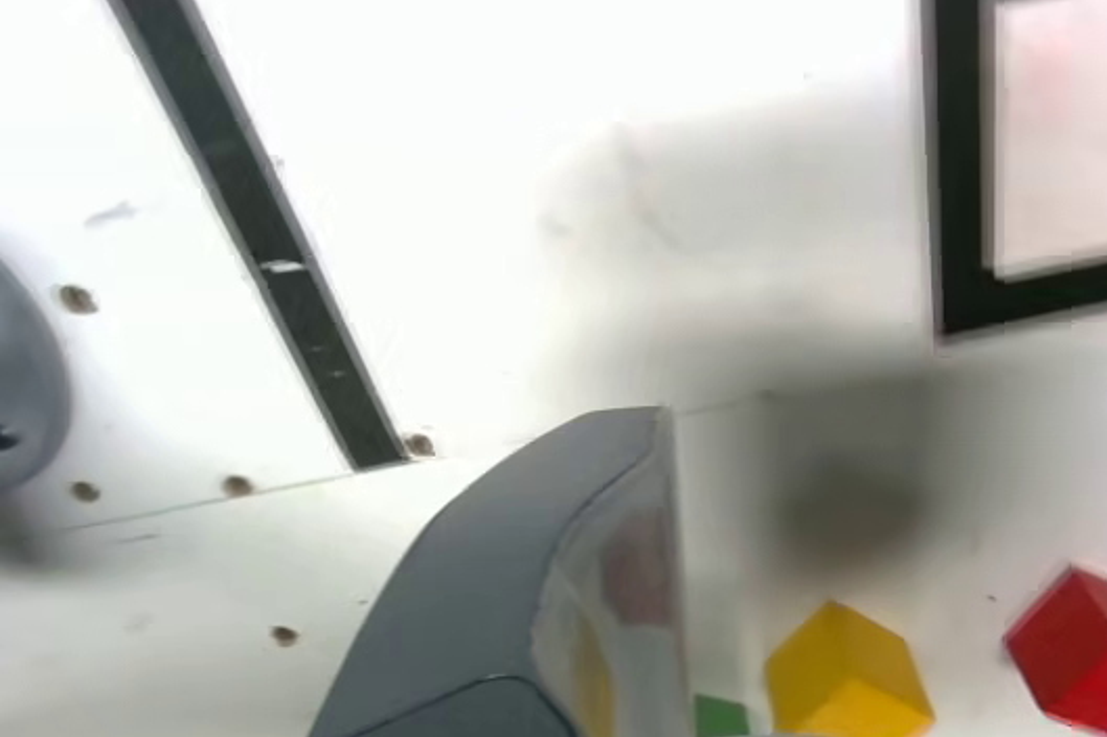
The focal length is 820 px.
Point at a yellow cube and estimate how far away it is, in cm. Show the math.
Position in the image: (848, 673)
Endpoints: (769, 661), (924, 687)
Span in the image = √((924 - 769)² + (687 - 661)²) = 157 px
Real span ≈ 5.7 cm
Depth = focal length × real span / span in the image = 820 × 5.7 / 157 = 29.8 cm
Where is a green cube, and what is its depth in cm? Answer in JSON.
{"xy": [723, 715], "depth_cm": 32.3}
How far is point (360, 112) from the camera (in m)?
0.208
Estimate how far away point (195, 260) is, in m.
0.227
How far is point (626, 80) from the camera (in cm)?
20.5
